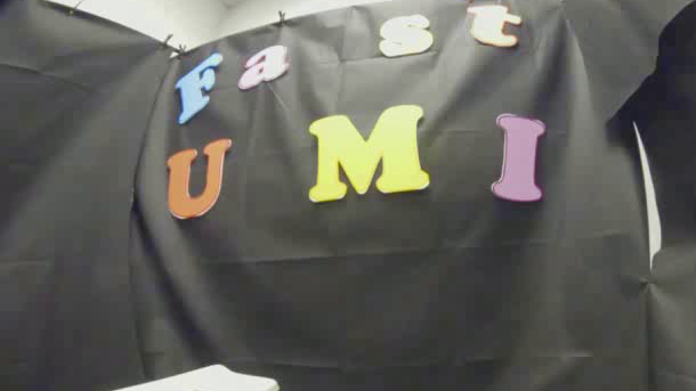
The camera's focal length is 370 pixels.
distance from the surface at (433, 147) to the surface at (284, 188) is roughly 20.1 inches
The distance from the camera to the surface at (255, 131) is 53.3 inches.
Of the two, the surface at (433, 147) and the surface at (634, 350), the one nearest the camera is the surface at (634, 350).
